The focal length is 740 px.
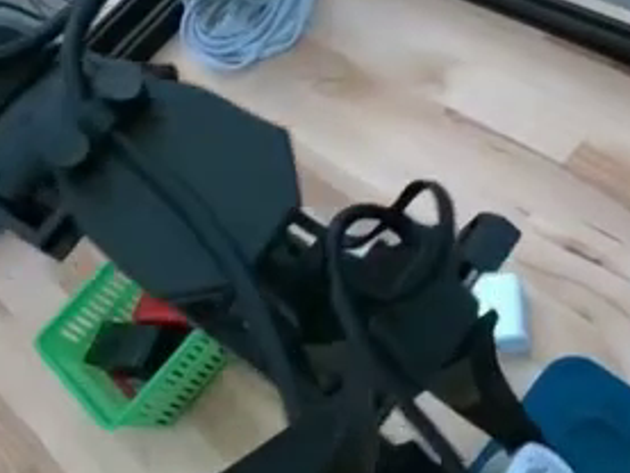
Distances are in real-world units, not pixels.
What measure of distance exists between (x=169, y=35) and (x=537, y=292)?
479 millimetres

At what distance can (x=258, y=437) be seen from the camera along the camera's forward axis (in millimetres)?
503

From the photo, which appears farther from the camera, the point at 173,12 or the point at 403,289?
the point at 173,12

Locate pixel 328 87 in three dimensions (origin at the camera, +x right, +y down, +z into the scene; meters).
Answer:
(0.014, -0.126, 0.645)

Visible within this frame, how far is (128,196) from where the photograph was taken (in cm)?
23.0

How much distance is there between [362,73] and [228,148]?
0.42 metres

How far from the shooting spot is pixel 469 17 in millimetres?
618

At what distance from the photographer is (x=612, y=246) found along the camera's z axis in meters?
0.46

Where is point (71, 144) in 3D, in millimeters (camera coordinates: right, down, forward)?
(-69, -26, 231)

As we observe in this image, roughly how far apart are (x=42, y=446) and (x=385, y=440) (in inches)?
14.96

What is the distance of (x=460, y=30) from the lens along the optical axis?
61.5 cm

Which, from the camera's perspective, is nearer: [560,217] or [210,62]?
[560,217]

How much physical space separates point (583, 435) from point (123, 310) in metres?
0.35

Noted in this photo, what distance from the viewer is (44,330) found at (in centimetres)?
55.5

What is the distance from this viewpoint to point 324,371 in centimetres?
27.2

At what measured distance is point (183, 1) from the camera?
73.8cm

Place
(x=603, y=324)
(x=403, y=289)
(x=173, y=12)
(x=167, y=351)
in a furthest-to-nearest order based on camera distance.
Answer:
(x=173, y=12)
(x=167, y=351)
(x=603, y=324)
(x=403, y=289)
